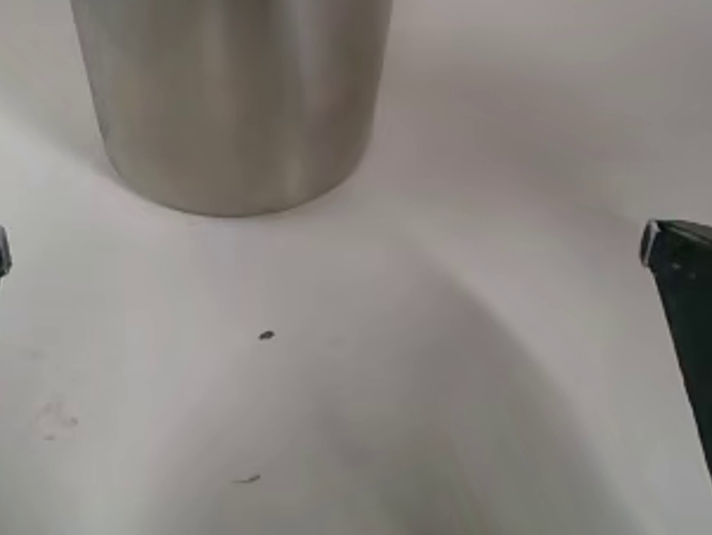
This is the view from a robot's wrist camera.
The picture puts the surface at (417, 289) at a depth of 0.145 m.
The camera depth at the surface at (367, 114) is 0.154 m.
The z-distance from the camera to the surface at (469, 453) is 0.125 m.
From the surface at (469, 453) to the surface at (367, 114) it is 0.058 m.
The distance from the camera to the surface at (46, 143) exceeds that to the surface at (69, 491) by 0.046 m.
